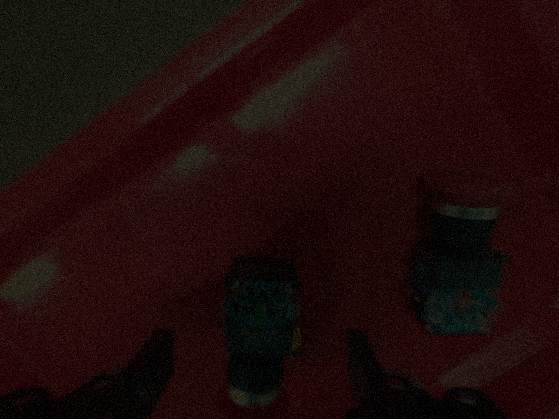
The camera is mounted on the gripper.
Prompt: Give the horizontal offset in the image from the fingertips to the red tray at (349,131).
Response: Right by 1.7 inches

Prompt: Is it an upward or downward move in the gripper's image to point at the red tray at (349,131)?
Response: Up

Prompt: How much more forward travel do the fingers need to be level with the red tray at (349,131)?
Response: About 0.6 inches

